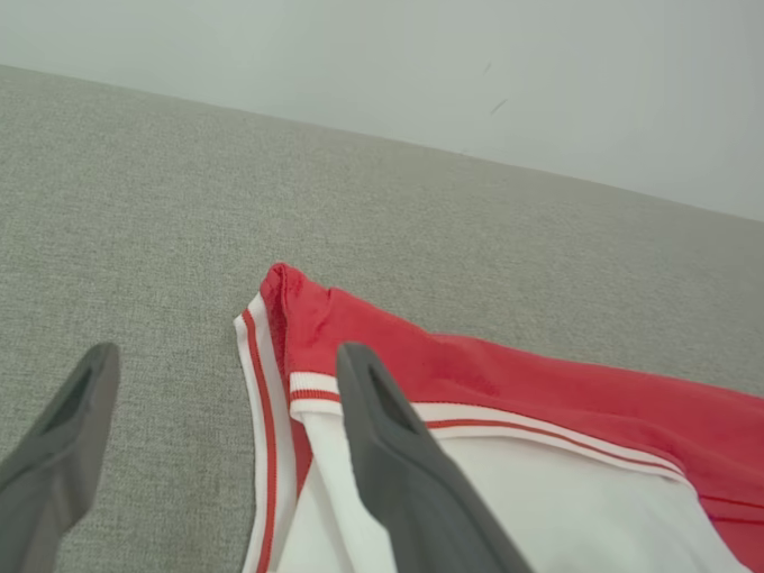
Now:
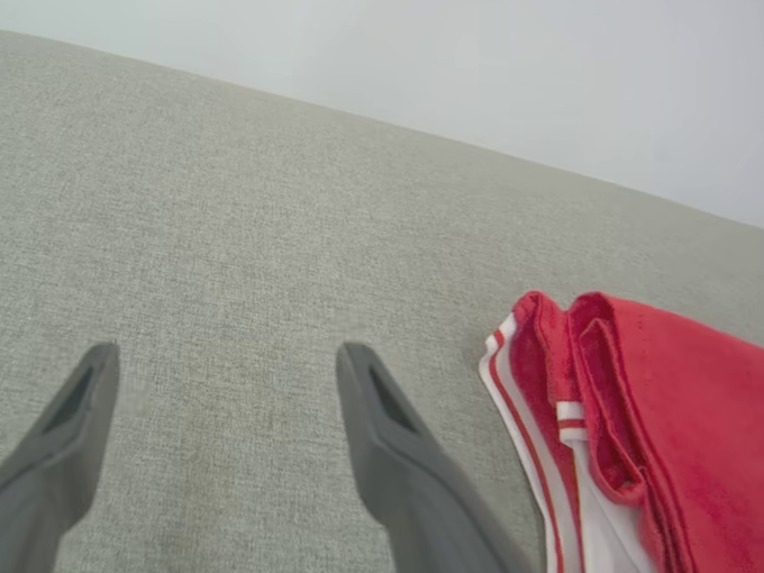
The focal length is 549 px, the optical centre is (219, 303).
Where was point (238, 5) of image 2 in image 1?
[188, 14]
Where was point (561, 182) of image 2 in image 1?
[526, 184]
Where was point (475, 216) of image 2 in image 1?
[437, 231]
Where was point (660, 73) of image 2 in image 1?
[622, 62]
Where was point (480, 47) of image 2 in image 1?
[439, 46]
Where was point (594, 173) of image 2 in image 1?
[562, 166]
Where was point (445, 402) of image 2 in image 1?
hidden
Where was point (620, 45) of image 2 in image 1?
[580, 36]
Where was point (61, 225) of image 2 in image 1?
out of view
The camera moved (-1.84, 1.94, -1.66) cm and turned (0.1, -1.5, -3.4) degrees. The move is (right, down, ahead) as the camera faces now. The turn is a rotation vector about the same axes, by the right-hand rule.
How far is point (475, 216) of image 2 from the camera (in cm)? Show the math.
In image 1: (437, 231)
Lens distortion: small
Corrected for the turn = (437, 231) rotated by (-0.1, 1.5, 3.4) degrees = (458, 245)
Shift in y = 245 − 216 = 29 px
Pixels from centre = 245 − 303 = -58 px
Depth = (focal length × move down − pixels from centre × move ahead) / shift = (549 × 1.94 − (-58) × (-1.66)) / 29 = (1065.06 − 96.28) / 29 = 968.78 / 29 = 33.4 cm
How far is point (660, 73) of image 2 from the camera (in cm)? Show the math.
In image 1: (622, 62)
Lens distortion: too large to triangulate
Estimated depth ≈ 56.2 cm
